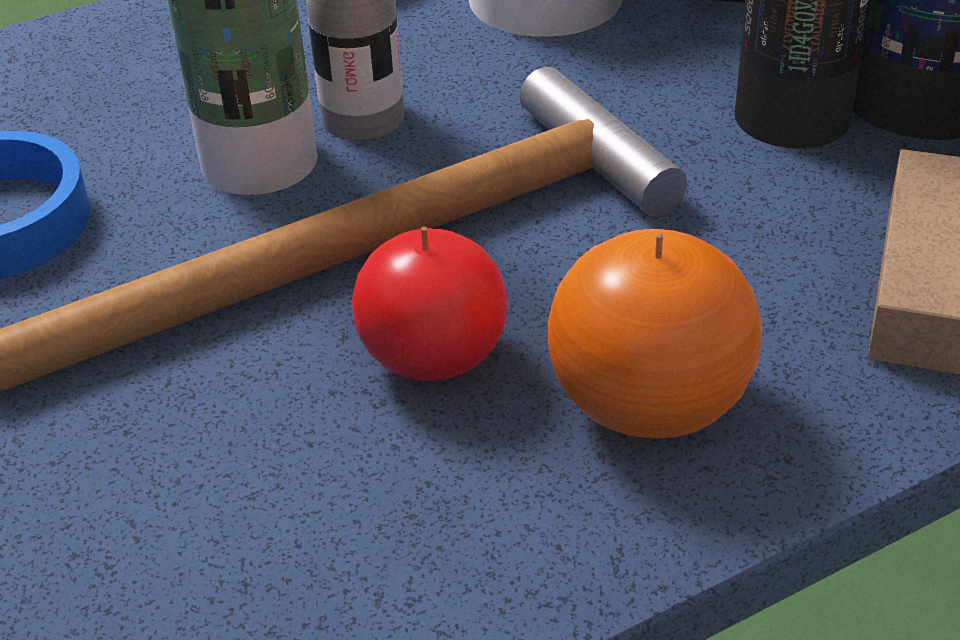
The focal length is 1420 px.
the hammer at (353, 230) depth value ... 651 millimeters.
far object the point at (37, 230) vs the point at (611, 56) ... The point at (611, 56).
viewer distance to the point at (241, 141) ... 690 millimeters.
Distance (the point at (53, 314), the hammer at (353, 230)) ... 137 millimeters.
the point at (714, 7) vs the point at (642, 425) farther ... The point at (714, 7).
depth reading for the point at (261, 460) ... 572 millimeters.
